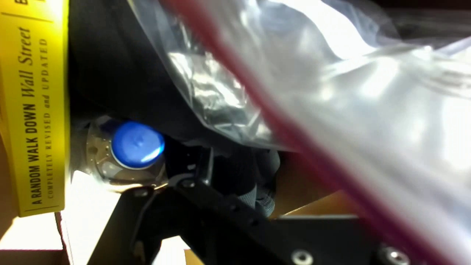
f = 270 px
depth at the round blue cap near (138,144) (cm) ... 16.6
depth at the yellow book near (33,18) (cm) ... 13.4
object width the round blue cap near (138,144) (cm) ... 3.0
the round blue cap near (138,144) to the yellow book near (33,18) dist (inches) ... 3.2
